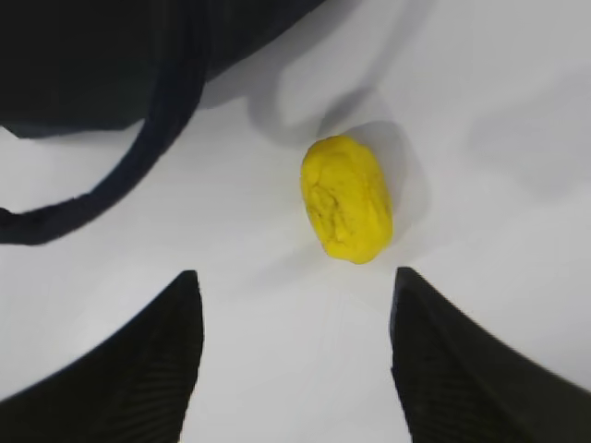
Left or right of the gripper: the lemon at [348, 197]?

right

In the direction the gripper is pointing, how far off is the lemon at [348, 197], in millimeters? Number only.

111

